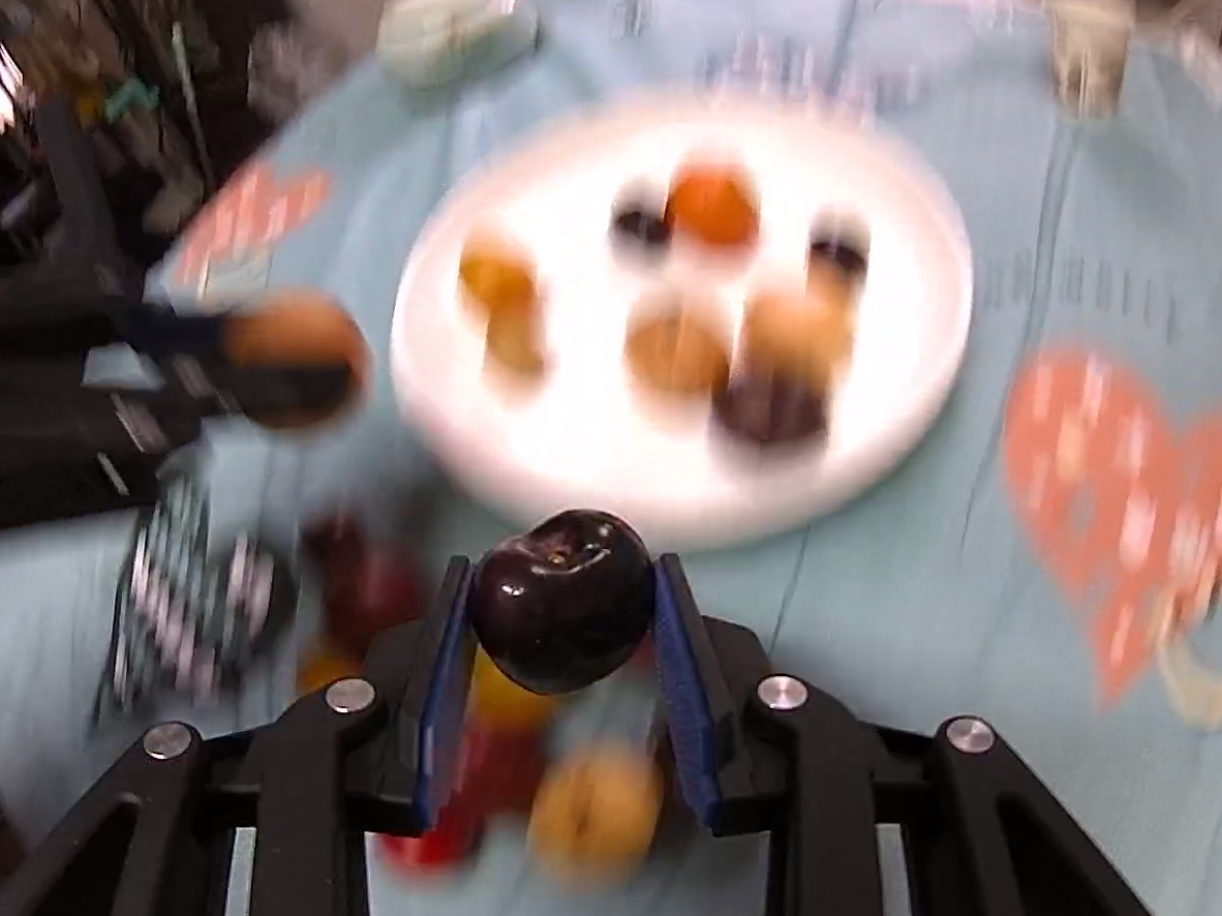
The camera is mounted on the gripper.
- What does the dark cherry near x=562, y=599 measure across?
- Around 0.034 metres, I'd say.
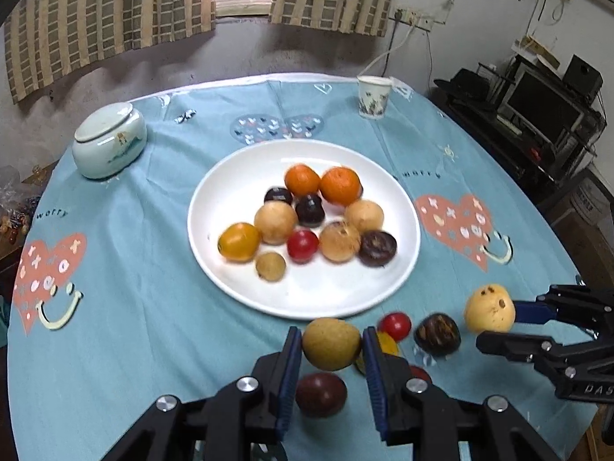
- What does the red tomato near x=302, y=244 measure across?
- Around 0.028 metres, I'd say.
